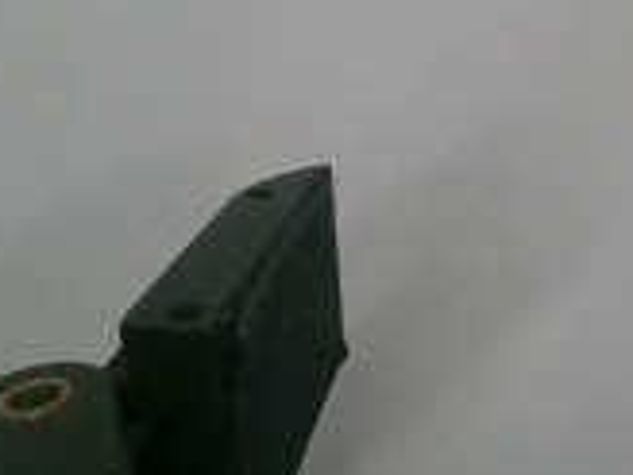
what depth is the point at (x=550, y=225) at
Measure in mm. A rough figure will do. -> 154
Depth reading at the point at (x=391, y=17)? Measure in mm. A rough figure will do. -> 165
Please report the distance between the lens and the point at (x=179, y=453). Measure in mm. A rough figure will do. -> 75
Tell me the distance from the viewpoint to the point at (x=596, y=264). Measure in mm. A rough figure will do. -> 152
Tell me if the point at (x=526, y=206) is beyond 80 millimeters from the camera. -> Yep
